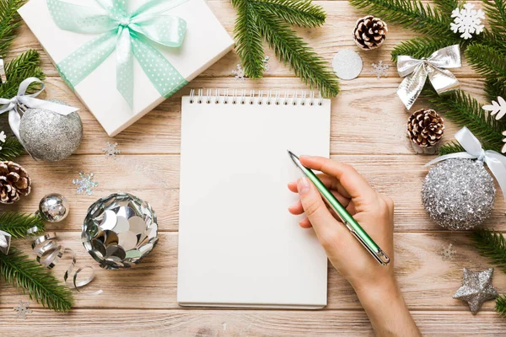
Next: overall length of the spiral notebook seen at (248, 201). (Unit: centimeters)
21.0 cm.
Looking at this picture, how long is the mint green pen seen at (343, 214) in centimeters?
It comes to about 13.7 cm.
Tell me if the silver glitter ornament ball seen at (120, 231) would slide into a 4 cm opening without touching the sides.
no
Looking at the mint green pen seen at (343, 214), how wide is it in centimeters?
I'd estimate 0.9 cm.
